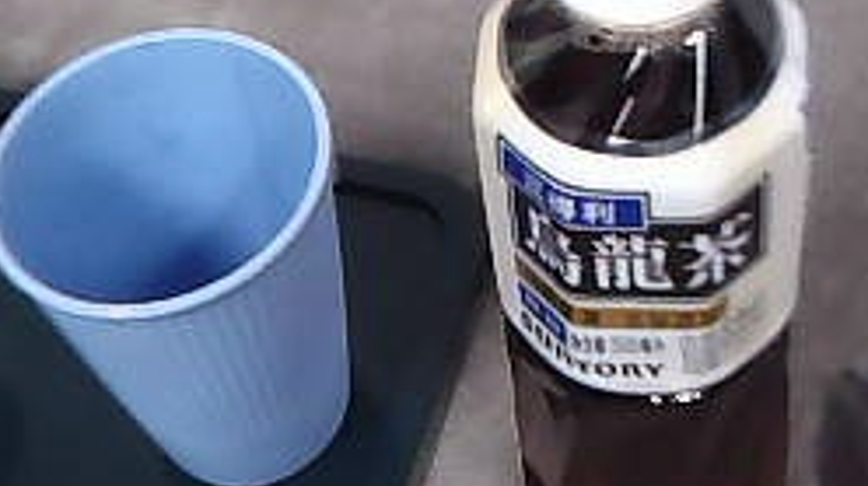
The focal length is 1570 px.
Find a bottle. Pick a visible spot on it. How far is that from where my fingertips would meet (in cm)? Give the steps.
Where the fingertips would meet: at (316, 429), depth: about 12.3 cm
Bottle: at (638, 99), depth: about 26.7 cm
Ahead = object depth - fingertip depth = 26.7 - 12.3 = 14.4 cm
Right of the fingertips: about 5.6 cm
Down from the fingertips: about -2.1 cm
Straight-line distance = sqrt(ahead^2 + right^2 + down^2) = sqrt(14.4^2 + 5.6^2 + (-2.1)^2) = 15.6 cm
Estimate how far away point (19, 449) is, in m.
0.44
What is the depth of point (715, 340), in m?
0.30
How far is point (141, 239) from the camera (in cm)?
42.3
